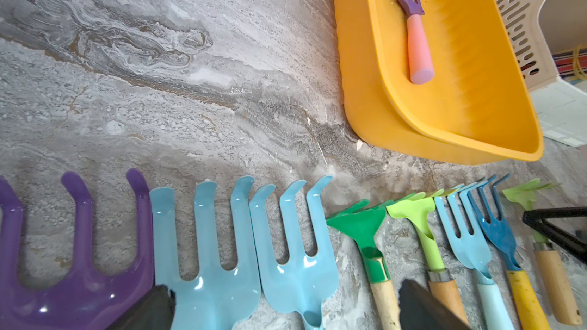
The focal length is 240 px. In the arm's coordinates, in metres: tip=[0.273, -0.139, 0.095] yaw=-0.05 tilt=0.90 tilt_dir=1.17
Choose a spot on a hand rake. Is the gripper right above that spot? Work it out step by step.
Hand rake: pixel (415, 36)
Spot straight below the gripper: (239, 276)
Offset right in the picture ≈ 0.206 m
Offset up in the picture ≈ 0.260 m
Picture right, in the arm's axes = (cos(yaw), sin(yaw)) = (cos(-0.05), sin(-0.05)) = (0.999, -0.050)
Picture up, in the arm's axes = (-sin(yaw), cos(yaw)) = (0.050, 0.999)
Move = offset right · picture right + offset up · picture up = 0.206 · (0.999, -0.050) + 0.260 · (0.050, 0.999) = (0.219, 0.249) m
Target = tip + move = (0.273, -0.139) + (0.219, 0.249) = (0.492, 0.110) m
Length of the move = √(0.219² + 0.249²) = 0.332 m
Lined up (within 0.02 m)? 0.332 ≥ 0.02, so no
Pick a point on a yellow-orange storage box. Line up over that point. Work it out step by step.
Yellow-orange storage box: pixel (464, 145)
Spot straight below the gripper: (239, 276)
Offset right in the picture ≈ 0.179 m
Offset up in the picture ≈ 0.096 m
Picture right, in the arm's axes = (cos(yaw), sin(yaw)) = (cos(-0.05), sin(-0.05)) = (0.999, -0.050)
Picture up, in the arm's axes = (-sin(yaw), cos(yaw)) = (0.050, 0.999)
Move = offset right · picture right + offset up · picture up = 0.179 · (0.999, -0.050) + 0.096 · (0.050, 0.999) = (0.184, 0.087) m
Target = tip + move = (0.273, -0.139) + (0.184, 0.087) = (0.457, -0.052) m
Length of the move = √(0.184² + 0.087²) = 0.204 m
Already lined up (within 0.02 m)? 0.204 ≥ 0.02, so no
